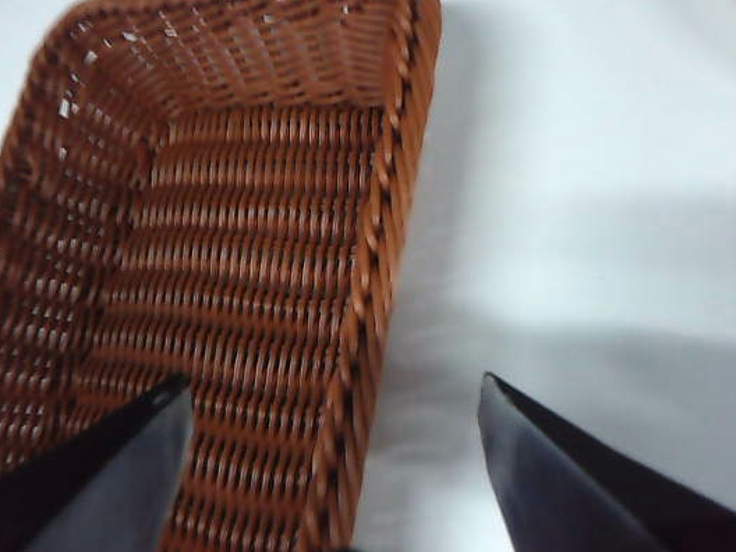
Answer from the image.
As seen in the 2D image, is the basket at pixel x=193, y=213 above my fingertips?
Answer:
yes
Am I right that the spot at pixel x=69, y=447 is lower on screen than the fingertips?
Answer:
yes
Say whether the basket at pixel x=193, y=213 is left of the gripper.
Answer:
yes
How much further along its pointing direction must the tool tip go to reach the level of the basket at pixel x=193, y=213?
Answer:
16.9 centimeters
